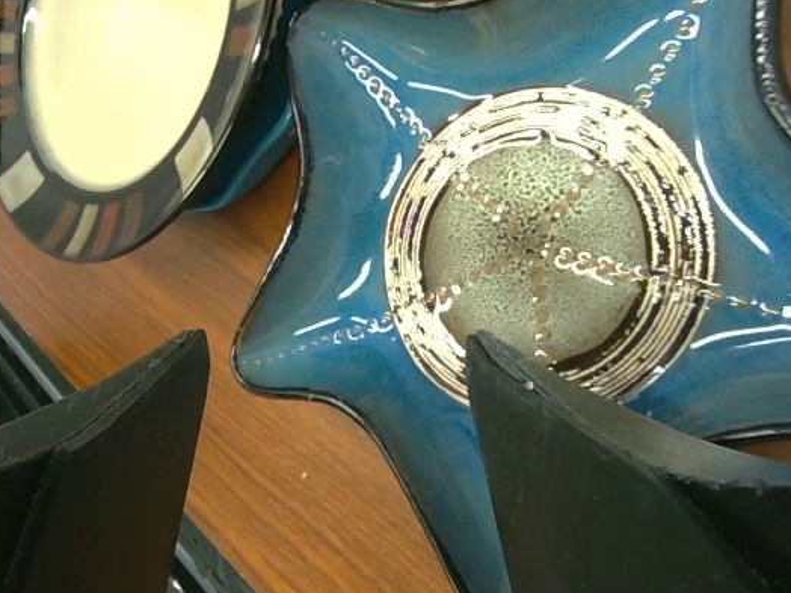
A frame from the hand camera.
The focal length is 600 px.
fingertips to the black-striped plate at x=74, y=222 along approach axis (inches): 4.4
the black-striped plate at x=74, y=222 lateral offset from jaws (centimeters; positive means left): +12.3
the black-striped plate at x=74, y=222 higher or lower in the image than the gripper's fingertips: higher
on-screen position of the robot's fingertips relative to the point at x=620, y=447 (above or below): above
